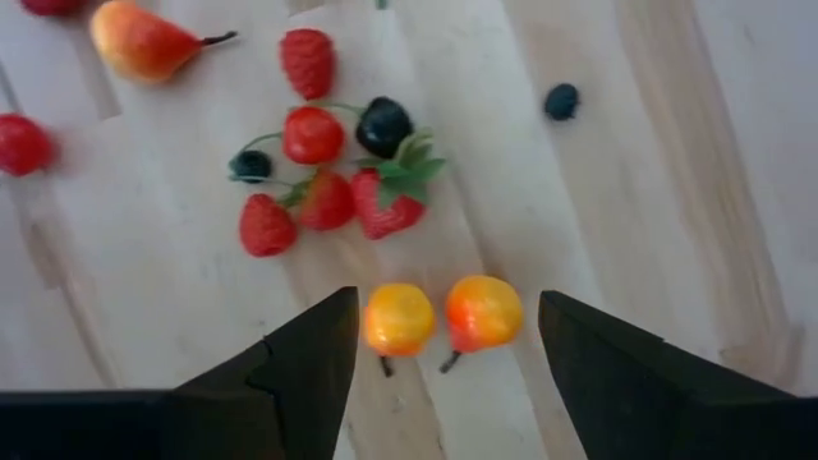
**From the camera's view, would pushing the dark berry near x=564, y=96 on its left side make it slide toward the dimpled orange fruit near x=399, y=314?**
No

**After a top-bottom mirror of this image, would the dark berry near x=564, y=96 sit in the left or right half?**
Right

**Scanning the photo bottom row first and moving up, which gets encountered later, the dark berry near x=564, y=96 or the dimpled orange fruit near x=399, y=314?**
The dark berry

